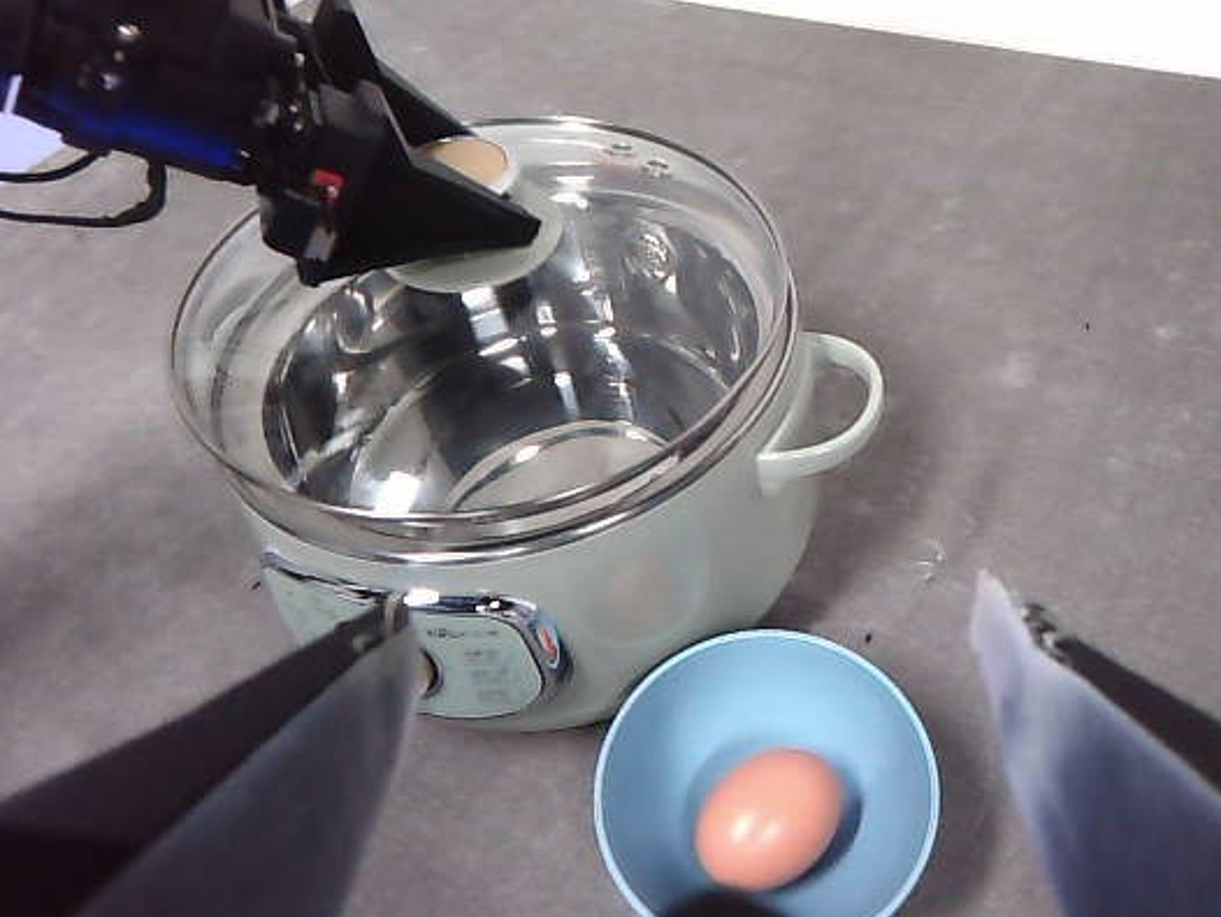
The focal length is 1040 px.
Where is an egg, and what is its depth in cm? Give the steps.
Position in the image: (769, 816)
Opposite edges: (712, 879), (828, 762)
Apparent span = √((828 - 712)² + (879 - 762)²) = 165 px
Physical span ≈ 5.9 cm
Distance from the camera = focal length × physical span / apparent span = 1040 × 5.9 / 165 = 37.2 cm
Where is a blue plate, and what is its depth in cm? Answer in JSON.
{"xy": [644, 788], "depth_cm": 39.6}
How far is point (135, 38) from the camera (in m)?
0.30
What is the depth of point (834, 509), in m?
0.51
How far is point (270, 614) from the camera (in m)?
0.51
